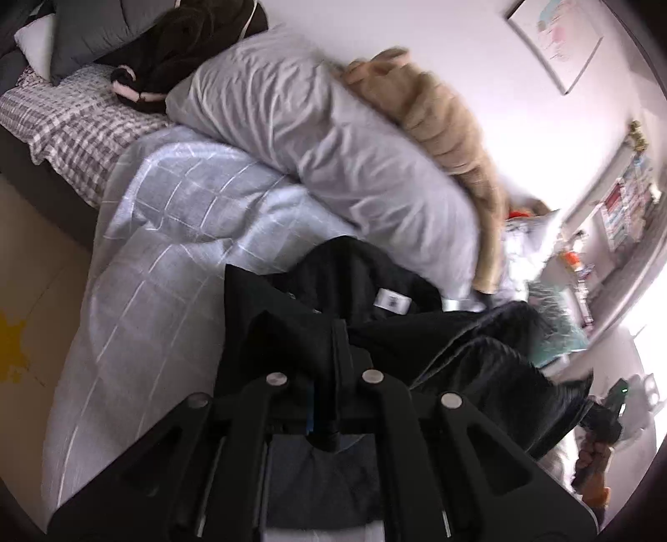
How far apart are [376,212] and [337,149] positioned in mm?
137

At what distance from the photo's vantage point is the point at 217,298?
281 mm

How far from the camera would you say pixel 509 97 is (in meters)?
0.599

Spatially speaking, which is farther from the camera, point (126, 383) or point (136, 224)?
point (136, 224)

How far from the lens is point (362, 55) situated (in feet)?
1.639

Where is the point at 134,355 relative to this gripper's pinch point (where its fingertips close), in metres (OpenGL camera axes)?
(-0.184, -0.051, -0.058)

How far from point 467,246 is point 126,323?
0.600 meters

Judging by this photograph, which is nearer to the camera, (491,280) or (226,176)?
(226,176)

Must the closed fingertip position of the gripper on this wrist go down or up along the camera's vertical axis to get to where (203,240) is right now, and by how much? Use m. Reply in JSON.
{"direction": "up", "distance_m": 0.070}

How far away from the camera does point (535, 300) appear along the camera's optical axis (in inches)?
28.70

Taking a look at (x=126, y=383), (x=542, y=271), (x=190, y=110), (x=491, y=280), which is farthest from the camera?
(x=542, y=271)

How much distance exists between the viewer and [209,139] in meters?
0.402

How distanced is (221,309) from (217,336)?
0.036 meters

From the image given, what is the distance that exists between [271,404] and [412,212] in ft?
1.498

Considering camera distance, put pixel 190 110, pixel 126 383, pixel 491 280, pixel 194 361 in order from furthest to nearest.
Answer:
pixel 491 280 → pixel 190 110 → pixel 194 361 → pixel 126 383

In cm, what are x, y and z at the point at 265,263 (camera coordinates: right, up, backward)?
(-8.2, 0.5, -35.3)

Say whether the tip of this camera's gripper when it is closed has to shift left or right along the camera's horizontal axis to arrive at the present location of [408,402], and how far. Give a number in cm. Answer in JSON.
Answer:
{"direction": "right", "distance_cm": 2.4}

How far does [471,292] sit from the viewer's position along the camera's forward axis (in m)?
0.656

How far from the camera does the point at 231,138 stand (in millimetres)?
426

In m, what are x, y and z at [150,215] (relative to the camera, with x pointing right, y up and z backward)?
(-0.243, 0.072, -0.294)

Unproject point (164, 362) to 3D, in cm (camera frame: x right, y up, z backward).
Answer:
(-15.7, -9.4, -20.3)

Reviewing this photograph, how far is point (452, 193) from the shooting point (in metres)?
0.477

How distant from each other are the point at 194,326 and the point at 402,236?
393mm

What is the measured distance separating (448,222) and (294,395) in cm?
49.9

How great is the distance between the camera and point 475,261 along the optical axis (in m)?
0.518

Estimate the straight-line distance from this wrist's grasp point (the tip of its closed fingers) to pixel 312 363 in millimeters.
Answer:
43

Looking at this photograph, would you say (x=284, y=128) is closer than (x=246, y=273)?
No
